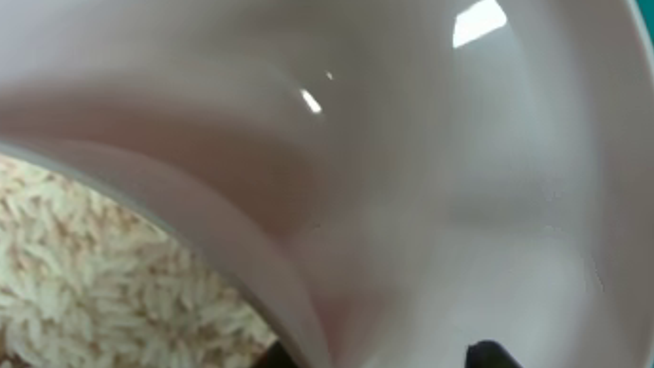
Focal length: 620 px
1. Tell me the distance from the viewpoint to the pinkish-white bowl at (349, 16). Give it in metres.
It's about 0.114 m away.
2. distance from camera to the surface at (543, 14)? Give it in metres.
The depth is 0.111 m.
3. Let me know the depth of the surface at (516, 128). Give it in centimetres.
It's about 11.5 cm away.
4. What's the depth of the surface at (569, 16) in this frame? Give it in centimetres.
11.0 cm, roughly.
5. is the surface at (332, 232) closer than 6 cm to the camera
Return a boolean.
False
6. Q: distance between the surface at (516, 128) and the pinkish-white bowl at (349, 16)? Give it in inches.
Roughly 1.5 in in a straight line.
